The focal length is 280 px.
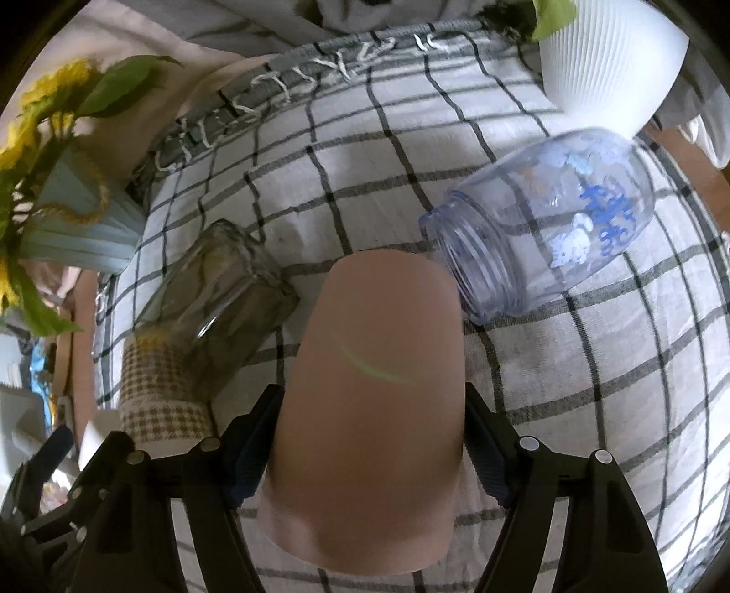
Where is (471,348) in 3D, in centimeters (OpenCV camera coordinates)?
(5.2, 1.8, 13.5)

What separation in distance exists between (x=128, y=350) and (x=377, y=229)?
0.179 m

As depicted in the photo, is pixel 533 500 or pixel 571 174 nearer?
pixel 533 500

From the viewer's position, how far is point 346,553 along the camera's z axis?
0.186 feet

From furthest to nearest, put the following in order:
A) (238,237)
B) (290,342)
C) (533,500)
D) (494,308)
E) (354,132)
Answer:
(354,132) → (290,342) → (238,237) → (494,308) → (533,500)

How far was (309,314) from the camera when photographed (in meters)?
0.162

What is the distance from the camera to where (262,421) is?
0.082 m

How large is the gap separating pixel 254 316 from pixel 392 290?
8.7cm

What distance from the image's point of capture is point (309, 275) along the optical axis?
169 millimetres

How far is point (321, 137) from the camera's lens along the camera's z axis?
0.202 m

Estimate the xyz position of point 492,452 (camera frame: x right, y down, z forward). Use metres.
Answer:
(0.036, 0.041, 0.069)

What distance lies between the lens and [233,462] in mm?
63

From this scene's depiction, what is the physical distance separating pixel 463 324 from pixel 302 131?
0.217m

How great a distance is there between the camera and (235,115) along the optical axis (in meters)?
0.238

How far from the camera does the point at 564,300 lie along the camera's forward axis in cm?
12.8

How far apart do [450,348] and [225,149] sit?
30.7 centimetres

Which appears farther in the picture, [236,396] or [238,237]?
[236,396]

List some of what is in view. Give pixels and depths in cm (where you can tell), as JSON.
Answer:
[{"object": "pink cup", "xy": [370, 411], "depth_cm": 7.5}, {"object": "clear blue-printed jar", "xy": [548, 224]}, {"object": "white plant pot", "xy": [607, 60]}]
